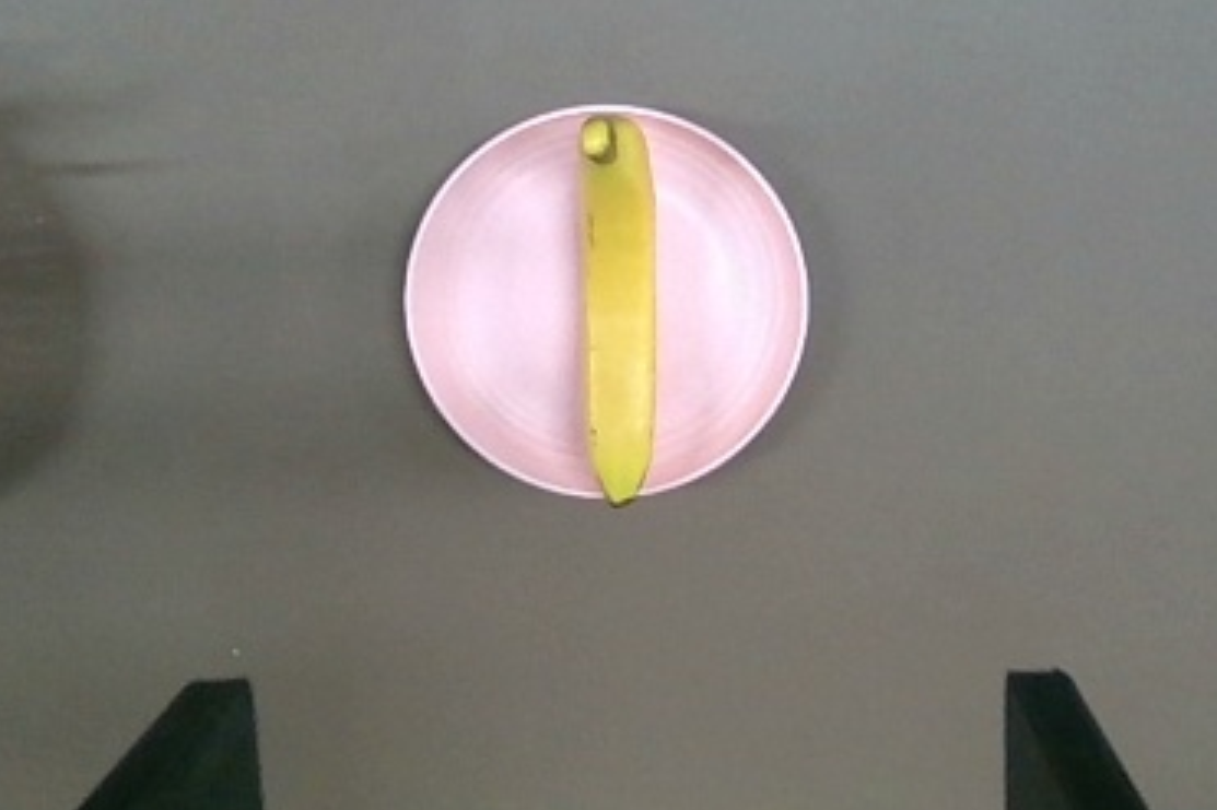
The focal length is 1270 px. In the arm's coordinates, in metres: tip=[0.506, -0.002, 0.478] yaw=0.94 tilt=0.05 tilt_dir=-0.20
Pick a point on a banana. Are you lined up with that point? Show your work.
Banana: pixel (611, 142)
Going straight down, the gripper lands at: (666, 209)
Offset right in the picture ≈ -0.025 m
Offset up in the picture ≈ 0.036 m
Picture right, in the arm's axes = (cos(yaw), sin(yaw)) = (cos(0.94), sin(0.94)) = (0.590, 0.808)
Picture up, in the arm's axes = (-sin(yaw), cos(yaw)) = (-0.808, 0.590)
Move = offset right * picture right + offset up * picture up = -0.025 * (0.590, 0.808) + 0.036 * (-0.808, 0.590) = (-0.044, 0.001) m
Goal = tip + move = (0.506, -0.002) + (-0.044, 0.001) = (0.462, -0.001) m
Length of the move = sqrt((-0.044)^2 + 0.001^2) = 0.044 m
Lined up (within 0.02 m)? 0.044 >= 0.02, so no
